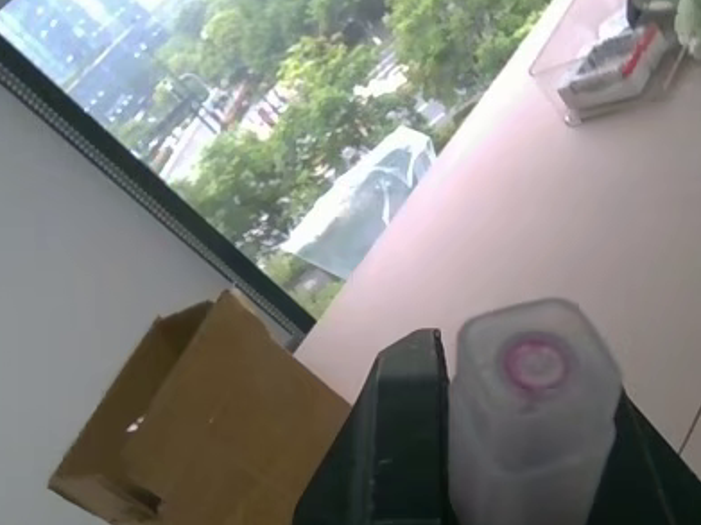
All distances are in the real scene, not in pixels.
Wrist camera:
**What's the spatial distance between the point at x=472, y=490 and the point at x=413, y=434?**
0.009 meters

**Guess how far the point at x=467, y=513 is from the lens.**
0.060 meters

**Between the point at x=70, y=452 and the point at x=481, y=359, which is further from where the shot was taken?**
the point at x=70, y=452

